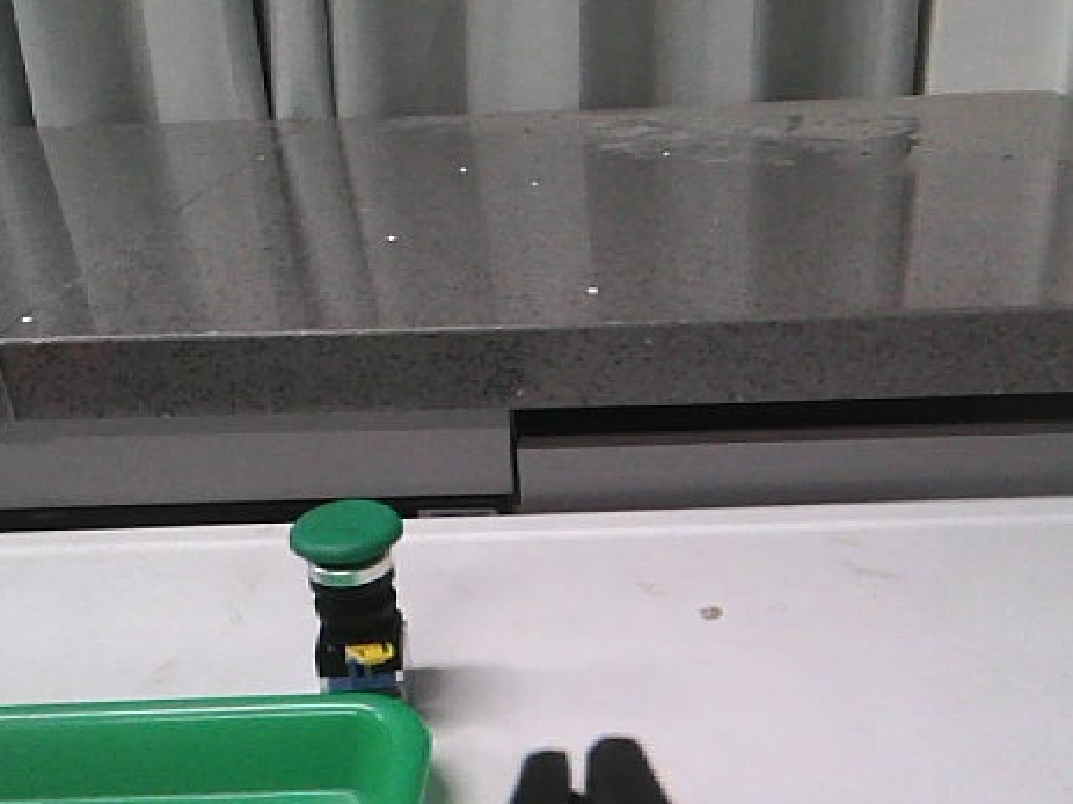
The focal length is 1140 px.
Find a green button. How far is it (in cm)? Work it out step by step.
Position in the image: (344, 534)
Endpoints: (290, 534), (399, 534)
Size in pixels = 399 - 290 = 109 px
True size: about 3.7 cm
Depth = focal length * true size / size in pixels = 1140 * 3.7 / 109 = 38.7 cm
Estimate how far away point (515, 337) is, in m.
0.51
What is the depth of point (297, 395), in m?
0.52
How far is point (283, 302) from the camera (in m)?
0.56
